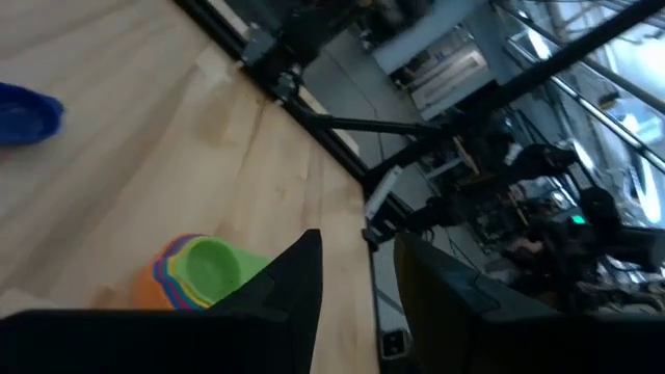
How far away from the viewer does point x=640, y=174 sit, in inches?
163.0 in
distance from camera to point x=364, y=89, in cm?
457.9 cm
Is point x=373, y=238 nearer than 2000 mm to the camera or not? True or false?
true
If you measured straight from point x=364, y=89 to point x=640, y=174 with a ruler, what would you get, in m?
3.625 m
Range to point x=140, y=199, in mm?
349 mm
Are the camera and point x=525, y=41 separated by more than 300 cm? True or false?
true
